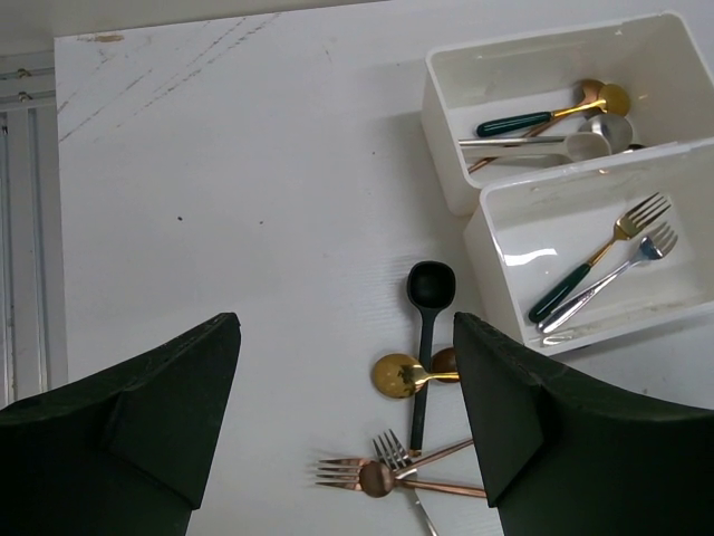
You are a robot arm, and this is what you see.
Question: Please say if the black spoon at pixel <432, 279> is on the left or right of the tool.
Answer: Looks like right.

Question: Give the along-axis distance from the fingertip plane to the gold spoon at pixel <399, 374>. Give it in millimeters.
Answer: 98 mm from the fingertips.

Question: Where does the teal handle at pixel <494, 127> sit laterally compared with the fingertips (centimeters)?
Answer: Roughly 15.0 cm to the right.

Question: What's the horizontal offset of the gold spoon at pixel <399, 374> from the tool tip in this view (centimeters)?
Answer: That's 4.2 cm to the right.

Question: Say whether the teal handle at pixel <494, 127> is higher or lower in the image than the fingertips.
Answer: The teal handle at pixel <494, 127> is higher in the image.

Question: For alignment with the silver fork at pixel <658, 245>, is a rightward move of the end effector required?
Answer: Yep.

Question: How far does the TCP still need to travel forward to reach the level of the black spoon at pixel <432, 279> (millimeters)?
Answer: 175 mm ahead.

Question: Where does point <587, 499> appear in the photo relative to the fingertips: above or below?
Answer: In the photo, point <587, 499> is below the fingertips.

